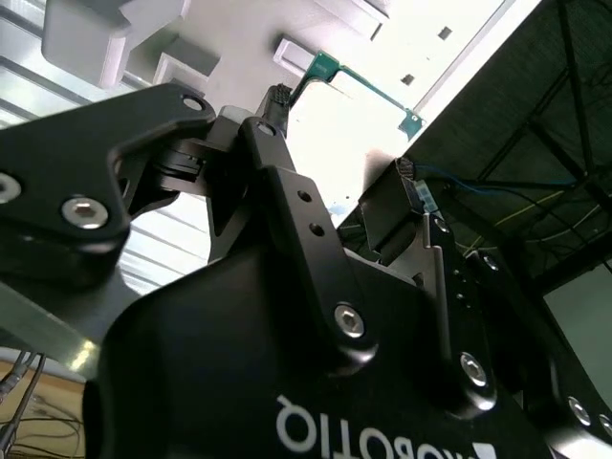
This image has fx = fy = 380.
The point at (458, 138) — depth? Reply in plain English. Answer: From the viewpoint of this photo, the point at (458, 138) is 120.4 centimeters away.
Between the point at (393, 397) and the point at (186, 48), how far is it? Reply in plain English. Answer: Measured point to point, the point at (186, 48) and the point at (393, 397) are 27.5 centimeters apart.
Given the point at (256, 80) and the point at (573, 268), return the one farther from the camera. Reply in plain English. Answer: In terms of distance to the camera, between the point at (256, 80) and the point at (573, 268) the larger belongs to the point at (573, 268).
